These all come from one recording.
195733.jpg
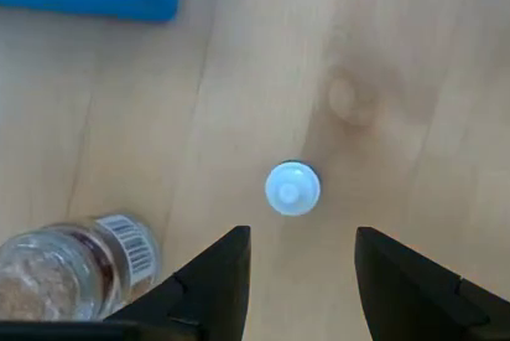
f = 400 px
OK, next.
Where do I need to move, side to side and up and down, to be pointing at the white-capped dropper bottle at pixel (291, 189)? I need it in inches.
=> left by 0.1 / up by 0.3
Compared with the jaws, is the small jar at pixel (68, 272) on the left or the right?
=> left
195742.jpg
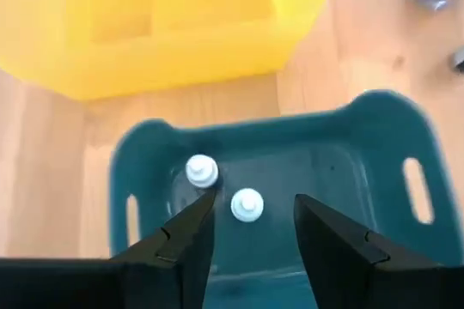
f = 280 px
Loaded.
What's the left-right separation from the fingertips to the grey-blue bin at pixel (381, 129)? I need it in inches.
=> right by 2.9
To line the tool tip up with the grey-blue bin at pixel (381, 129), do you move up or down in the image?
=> up
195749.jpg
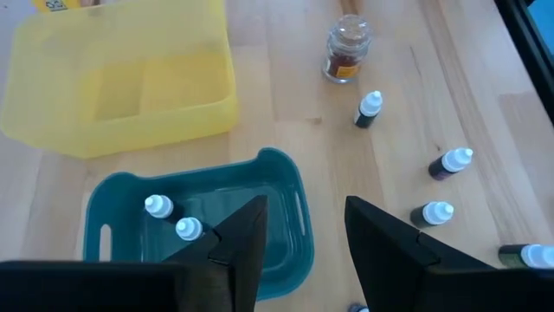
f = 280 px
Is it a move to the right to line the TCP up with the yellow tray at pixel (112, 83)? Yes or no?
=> No.
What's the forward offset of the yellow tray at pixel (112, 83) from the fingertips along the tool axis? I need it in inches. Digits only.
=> 8.6
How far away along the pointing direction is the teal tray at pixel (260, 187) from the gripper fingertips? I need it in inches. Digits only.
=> 5.5
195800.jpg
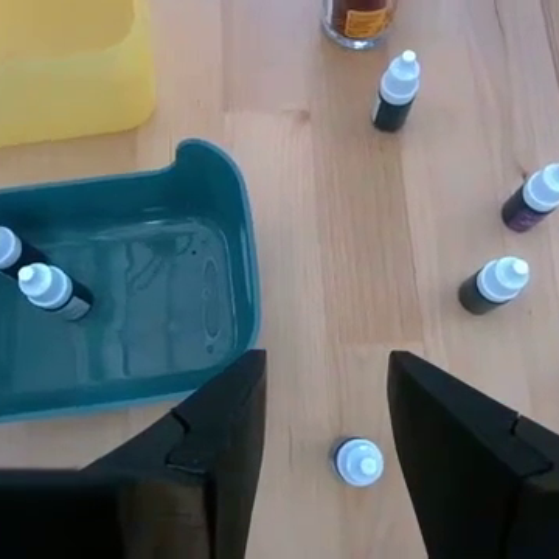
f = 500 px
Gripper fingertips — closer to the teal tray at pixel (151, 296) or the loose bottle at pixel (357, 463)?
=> loose bottle
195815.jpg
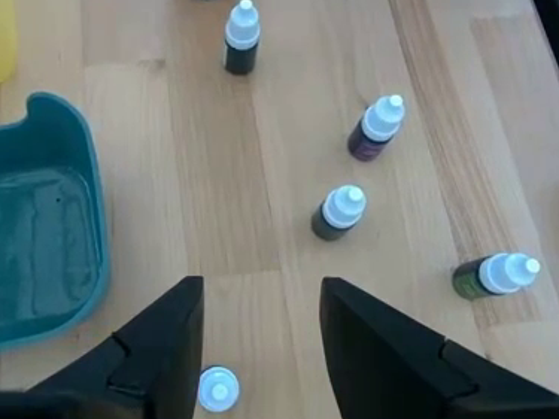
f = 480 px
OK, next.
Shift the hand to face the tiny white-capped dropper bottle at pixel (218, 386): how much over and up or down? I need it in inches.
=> left by 0.4 / down by 3.0
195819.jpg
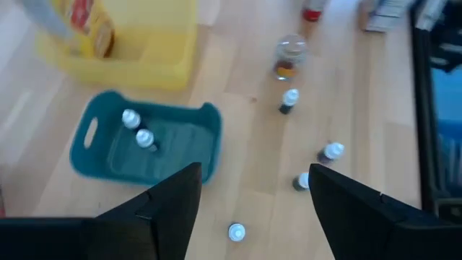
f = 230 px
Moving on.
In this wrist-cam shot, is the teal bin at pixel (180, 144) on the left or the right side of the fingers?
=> left
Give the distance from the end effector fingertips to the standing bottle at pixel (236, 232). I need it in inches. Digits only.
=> 6.1
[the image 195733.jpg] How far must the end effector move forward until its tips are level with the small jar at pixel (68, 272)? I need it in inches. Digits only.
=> 0.3
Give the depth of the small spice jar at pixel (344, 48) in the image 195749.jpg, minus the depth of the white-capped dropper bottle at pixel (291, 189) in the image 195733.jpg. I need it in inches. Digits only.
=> 5.2
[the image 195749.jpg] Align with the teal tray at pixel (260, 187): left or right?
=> left
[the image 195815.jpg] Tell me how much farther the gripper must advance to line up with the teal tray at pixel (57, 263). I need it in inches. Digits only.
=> 4.8
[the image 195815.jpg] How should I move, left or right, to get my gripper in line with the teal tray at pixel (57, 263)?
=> left
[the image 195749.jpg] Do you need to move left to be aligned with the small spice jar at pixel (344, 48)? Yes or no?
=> No.
